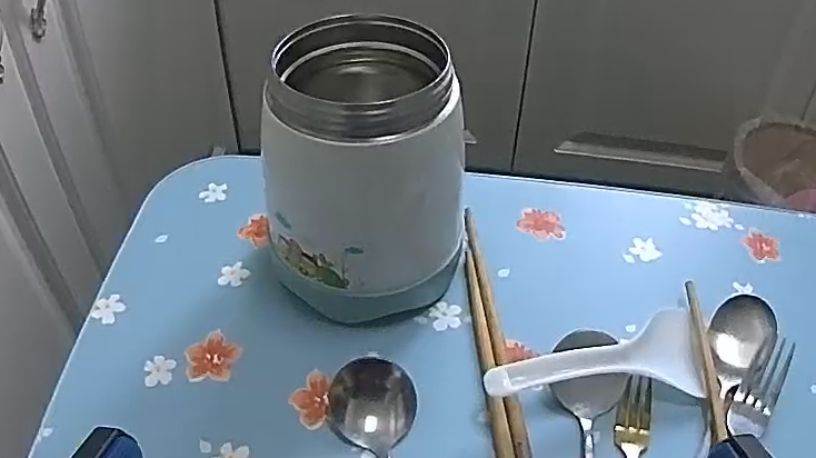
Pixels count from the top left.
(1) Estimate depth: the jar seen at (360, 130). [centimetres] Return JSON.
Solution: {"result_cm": 27.7}
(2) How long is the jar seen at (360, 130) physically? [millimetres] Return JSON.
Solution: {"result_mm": 152}
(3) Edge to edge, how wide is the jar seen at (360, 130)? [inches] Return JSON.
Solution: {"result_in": 3.6}
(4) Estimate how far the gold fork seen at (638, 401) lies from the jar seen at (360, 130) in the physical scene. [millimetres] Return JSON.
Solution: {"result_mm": 185}
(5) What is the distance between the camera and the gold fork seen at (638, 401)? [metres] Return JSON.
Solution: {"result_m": 0.320}
